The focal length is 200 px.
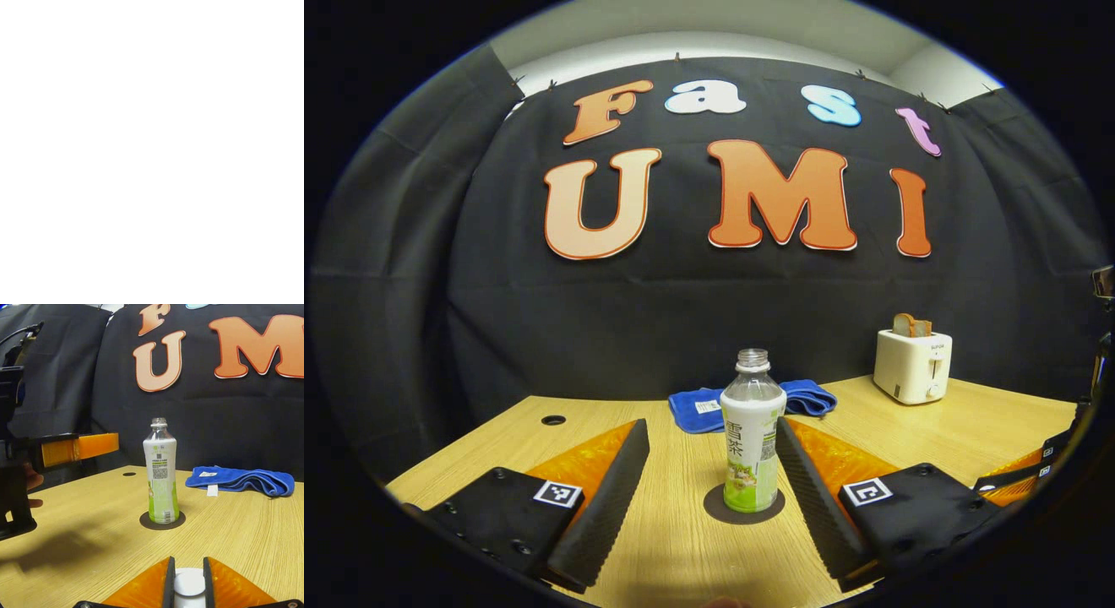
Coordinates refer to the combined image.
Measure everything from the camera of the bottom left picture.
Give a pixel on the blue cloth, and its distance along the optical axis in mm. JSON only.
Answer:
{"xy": [241, 480], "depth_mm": 486}

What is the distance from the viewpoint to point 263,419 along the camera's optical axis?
19.43 inches

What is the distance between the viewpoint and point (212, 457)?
0.649 m

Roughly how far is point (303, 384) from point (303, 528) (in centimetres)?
44.4

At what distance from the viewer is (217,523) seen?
32.4 centimetres

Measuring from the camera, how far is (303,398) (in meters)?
0.387

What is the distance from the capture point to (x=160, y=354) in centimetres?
68.1

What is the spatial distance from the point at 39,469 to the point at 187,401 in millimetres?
574

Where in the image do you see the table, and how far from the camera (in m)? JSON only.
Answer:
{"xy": [292, 555], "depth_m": 0.175}

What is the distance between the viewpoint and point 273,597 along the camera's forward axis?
11.5 cm

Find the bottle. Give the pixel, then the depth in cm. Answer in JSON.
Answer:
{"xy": [161, 472], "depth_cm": 32.4}

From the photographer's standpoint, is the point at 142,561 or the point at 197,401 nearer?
the point at 142,561

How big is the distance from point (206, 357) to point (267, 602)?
0.706m

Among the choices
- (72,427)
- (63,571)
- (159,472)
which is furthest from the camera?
(72,427)

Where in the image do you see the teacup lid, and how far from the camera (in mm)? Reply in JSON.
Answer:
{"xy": [189, 606], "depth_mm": 77}

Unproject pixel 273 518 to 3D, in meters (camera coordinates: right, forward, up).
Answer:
(0.236, 0.297, -0.138)

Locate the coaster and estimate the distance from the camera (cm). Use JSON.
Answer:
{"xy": [163, 526], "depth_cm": 33.7}

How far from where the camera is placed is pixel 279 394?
437mm

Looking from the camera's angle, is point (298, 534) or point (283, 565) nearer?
point (283, 565)

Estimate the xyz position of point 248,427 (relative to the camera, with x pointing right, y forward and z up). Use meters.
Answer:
(0.297, 0.534, 0.108)

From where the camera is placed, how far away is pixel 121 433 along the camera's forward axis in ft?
3.028

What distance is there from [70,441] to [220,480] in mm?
450
